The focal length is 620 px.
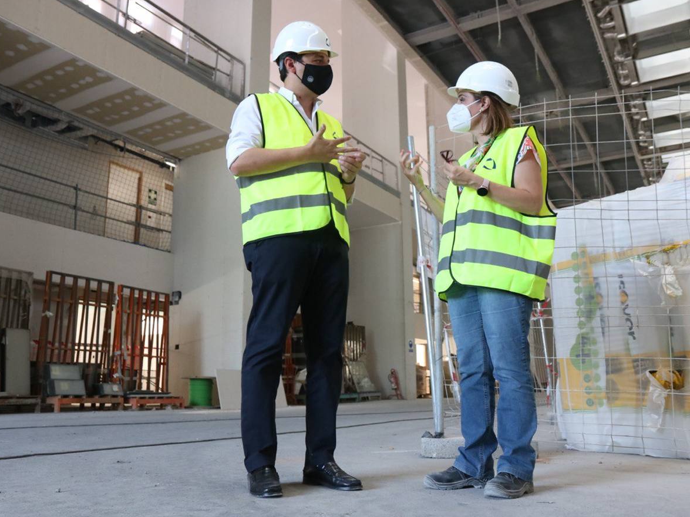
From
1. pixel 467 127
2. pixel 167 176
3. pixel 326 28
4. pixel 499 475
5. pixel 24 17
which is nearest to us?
pixel 499 475

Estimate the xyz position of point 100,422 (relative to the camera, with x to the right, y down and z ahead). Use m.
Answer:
(-1.98, 1.33, 5.01)

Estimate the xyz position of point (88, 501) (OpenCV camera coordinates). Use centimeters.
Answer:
(-66, 63, 160)

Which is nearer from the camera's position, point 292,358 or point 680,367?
point 680,367

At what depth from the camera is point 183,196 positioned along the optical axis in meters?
10.4

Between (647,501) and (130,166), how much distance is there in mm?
10925

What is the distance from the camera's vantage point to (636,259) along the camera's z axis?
122 inches

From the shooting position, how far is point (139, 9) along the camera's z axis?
11796mm

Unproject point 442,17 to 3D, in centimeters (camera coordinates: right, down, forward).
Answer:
(184, -454, 1162)

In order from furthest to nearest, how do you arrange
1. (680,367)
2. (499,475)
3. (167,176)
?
(167,176) > (680,367) > (499,475)

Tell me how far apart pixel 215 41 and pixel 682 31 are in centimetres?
725

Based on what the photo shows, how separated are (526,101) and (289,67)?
40.4ft

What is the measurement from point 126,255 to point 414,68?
8.65 metres

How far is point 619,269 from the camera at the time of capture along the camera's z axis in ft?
10.3

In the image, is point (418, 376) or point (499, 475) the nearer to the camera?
point (499, 475)

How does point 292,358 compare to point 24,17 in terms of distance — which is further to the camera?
point 292,358

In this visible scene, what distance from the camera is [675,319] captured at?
3.00 meters

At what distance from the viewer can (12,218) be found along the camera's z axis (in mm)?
8282

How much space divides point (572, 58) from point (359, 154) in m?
11.3

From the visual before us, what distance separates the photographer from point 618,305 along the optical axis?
10.2ft

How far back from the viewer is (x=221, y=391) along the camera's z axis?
877 cm

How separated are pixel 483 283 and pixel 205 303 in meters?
8.37

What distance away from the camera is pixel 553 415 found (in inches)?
155
